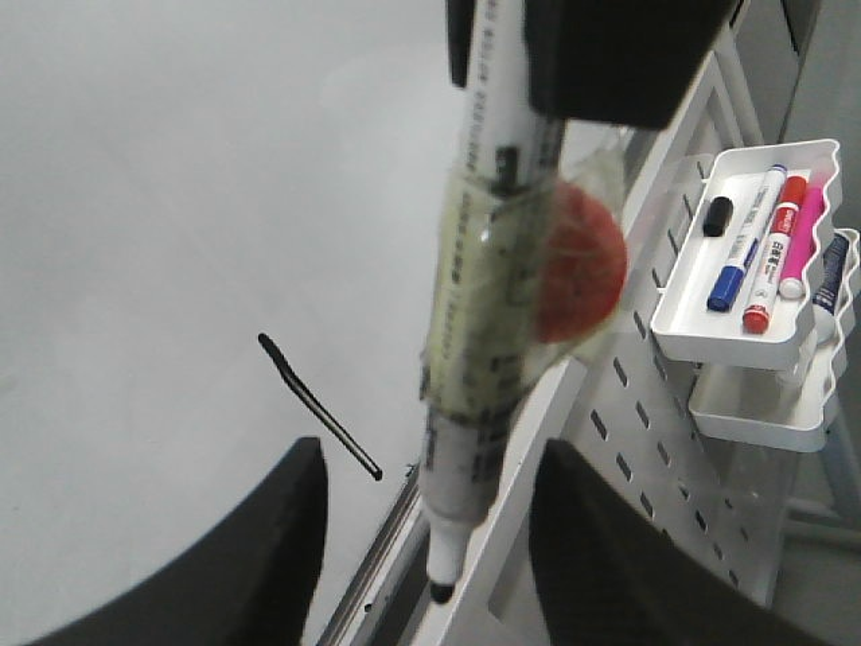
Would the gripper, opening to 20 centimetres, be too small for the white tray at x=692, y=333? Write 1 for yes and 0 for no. 0
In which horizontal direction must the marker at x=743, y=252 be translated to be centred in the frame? left
